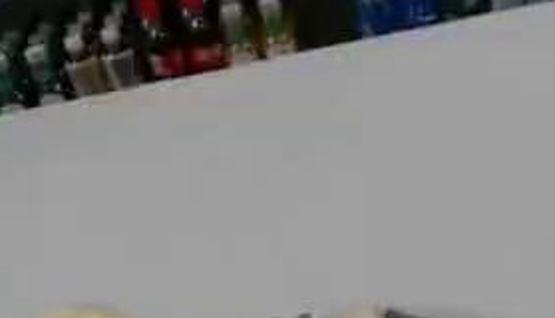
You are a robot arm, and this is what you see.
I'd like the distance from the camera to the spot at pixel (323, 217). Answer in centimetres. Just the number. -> 29.0
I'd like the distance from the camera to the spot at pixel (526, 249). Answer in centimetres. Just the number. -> 24.6
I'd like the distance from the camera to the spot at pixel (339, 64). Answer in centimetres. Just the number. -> 41.2
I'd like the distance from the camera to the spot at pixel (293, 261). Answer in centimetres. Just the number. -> 27.0
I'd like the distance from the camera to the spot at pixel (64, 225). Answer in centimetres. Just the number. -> 32.9
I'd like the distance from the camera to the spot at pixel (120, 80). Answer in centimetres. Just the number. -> 123.5
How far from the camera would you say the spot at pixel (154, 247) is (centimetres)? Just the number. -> 29.9
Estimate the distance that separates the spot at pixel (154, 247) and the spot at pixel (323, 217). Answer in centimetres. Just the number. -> 7.7
